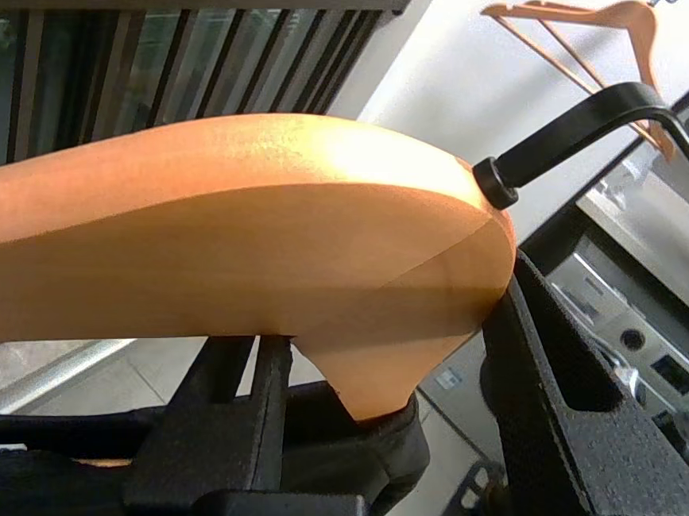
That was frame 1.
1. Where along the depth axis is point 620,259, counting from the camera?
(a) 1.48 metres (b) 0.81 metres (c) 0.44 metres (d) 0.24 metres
a
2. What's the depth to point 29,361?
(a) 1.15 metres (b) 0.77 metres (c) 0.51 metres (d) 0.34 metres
a
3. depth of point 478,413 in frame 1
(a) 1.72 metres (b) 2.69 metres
a
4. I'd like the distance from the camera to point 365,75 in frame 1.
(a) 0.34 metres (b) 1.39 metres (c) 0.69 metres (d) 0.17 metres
b
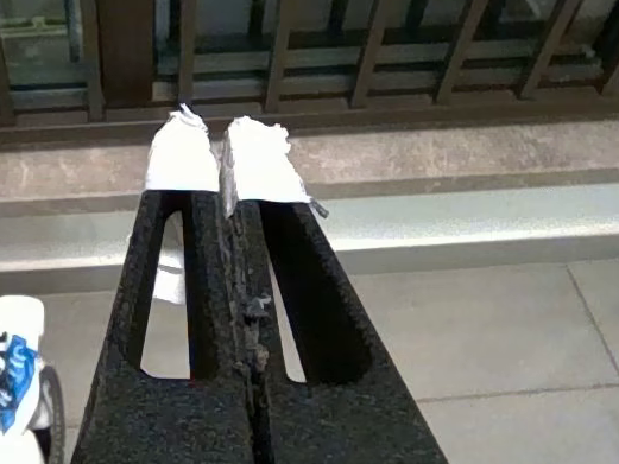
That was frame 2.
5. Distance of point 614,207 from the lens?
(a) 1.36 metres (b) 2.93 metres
a
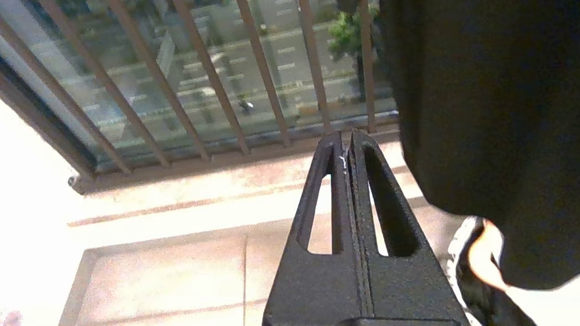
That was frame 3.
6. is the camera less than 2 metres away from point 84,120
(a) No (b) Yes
b
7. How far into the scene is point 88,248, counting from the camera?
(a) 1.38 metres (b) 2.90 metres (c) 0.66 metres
a
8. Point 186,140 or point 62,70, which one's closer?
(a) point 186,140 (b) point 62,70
b
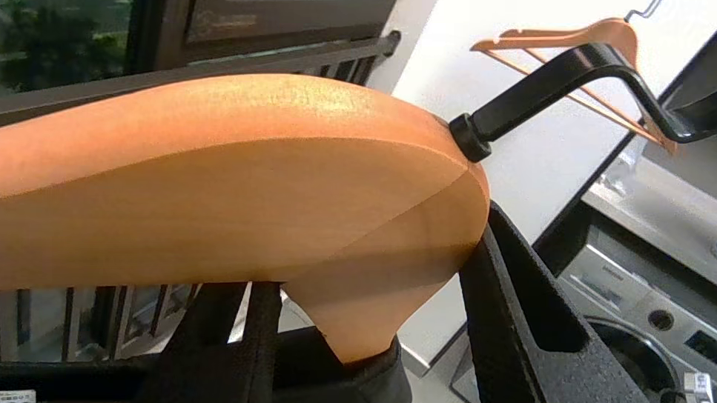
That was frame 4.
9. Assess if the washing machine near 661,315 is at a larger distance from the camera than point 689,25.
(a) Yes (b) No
a
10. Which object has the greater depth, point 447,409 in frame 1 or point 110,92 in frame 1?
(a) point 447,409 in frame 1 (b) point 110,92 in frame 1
a
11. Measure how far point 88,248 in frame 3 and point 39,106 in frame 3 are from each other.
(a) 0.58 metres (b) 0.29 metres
a
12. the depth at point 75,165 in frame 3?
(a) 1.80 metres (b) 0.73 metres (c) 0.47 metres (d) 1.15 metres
d
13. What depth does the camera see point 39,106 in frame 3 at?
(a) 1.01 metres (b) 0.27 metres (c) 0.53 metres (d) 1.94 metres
a
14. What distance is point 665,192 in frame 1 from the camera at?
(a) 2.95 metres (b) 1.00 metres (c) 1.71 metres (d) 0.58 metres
c
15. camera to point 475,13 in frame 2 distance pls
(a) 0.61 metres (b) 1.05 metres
b
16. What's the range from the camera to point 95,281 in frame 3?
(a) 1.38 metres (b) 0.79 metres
a
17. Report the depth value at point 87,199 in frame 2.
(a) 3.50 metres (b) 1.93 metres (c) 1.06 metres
c
